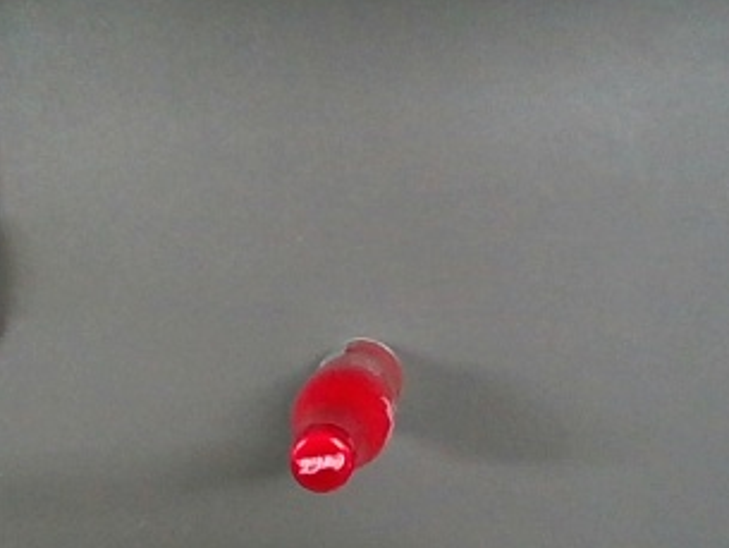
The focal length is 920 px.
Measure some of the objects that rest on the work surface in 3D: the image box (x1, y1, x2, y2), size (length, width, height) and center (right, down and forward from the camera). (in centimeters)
- red bottle: [289, 340, 404, 493], [4.6, 4.0, 19.1], [-0.4, 6.3, 48.7] cm

